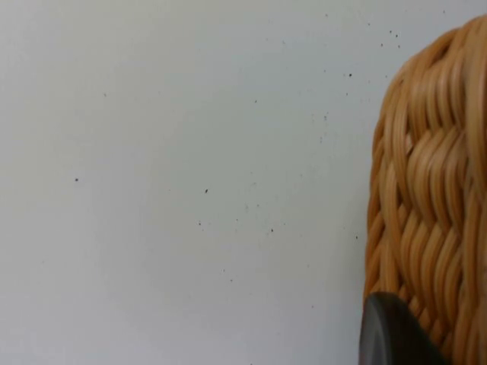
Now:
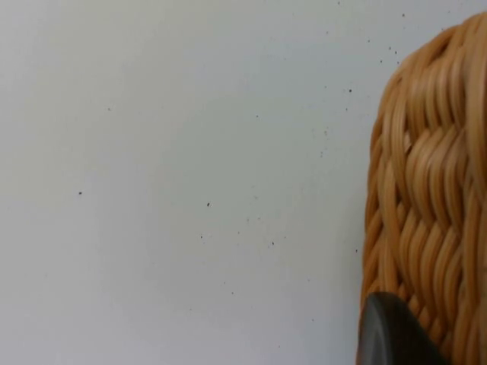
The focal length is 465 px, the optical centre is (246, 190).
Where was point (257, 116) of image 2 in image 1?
[256, 103]
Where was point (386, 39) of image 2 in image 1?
[388, 25]
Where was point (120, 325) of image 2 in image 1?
[118, 313]
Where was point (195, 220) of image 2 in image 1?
[193, 208]
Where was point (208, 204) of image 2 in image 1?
[205, 191]
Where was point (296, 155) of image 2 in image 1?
[295, 143]
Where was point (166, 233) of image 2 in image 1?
[163, 220]
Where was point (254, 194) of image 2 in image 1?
[253, 182]
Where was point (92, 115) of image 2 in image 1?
[88, 101]
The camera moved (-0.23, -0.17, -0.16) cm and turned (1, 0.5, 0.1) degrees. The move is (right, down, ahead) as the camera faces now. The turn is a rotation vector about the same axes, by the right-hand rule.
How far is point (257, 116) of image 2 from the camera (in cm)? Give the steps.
Same point in image 1: (256, 103)
Lens distortion: small
Corrected for the turn = (256, 103) rotated by (-1, -0.5, -0.1) degrees = (252, 111)
Shift in x = 252 − 257 = -5 px, too small to triangulate
Depth by eye ≈ 20.7 cm
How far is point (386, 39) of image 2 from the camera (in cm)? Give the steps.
Same point in image 1: (388, 25)
Lens distortion: small
Corrected for the turn = (388, 25) rotated by (-1, -0.5, -0.1) degrees = (382, 34)
Shift in y = 34 − 39 = -5 px, too small to triangulate
Depth by eye ≈ 23.5 cm
